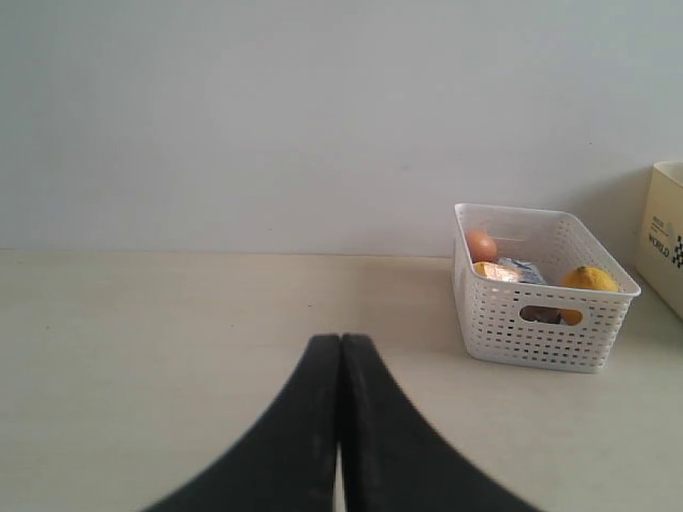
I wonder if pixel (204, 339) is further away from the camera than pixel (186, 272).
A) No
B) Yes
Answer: A)
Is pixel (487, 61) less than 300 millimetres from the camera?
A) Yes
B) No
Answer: B)
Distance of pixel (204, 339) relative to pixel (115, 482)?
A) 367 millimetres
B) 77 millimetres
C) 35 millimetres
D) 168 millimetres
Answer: D)
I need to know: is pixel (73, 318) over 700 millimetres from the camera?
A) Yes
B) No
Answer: B)
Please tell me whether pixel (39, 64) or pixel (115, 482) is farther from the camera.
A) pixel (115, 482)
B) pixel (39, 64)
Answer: B)
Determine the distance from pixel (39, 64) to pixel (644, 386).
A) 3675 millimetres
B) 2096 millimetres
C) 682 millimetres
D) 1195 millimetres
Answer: C)
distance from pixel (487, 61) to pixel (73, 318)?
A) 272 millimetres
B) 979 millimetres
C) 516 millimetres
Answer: C)
